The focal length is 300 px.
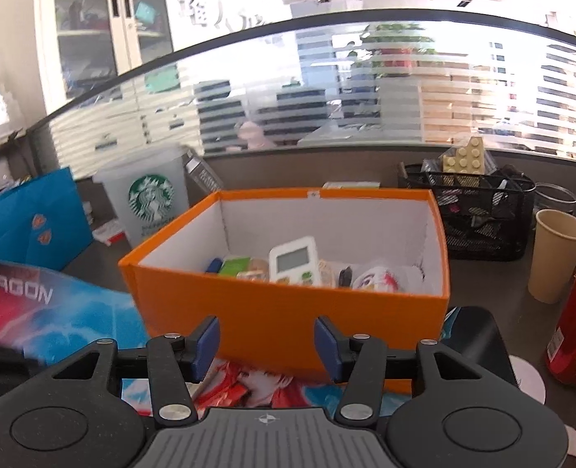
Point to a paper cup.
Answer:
(557, 259)

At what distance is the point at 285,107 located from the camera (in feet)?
1.578

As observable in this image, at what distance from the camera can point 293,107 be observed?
1.562ft

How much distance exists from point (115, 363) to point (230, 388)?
186 mm

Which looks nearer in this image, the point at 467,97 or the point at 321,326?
the point at 321,326

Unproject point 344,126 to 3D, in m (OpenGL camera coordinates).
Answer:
(0.091, 0.171, -0.465)

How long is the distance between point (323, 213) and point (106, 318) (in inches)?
12.39

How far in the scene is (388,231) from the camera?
35.3cm

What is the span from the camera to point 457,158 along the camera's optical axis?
0.410 meters

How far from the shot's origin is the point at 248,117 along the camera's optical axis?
507mm

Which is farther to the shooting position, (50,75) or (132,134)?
(50,75)

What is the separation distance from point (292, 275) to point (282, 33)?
1.234 feet

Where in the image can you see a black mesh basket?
[479, 214]

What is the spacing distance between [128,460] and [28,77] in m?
1.137

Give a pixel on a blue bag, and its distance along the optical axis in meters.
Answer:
(28,226), 0.426 meters

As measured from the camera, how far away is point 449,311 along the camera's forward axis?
0.290 meters

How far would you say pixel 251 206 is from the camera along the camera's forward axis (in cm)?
40.6

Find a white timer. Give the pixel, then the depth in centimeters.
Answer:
[295, 263], 32.3 centimeters

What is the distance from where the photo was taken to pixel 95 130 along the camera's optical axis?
62.4 centimetres

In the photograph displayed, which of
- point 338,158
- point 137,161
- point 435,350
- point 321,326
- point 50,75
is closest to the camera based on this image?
point 435,350

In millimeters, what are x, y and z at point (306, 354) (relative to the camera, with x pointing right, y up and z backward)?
(14, -88, -216)

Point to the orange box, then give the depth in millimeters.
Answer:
(276, 313), 206 millimeters
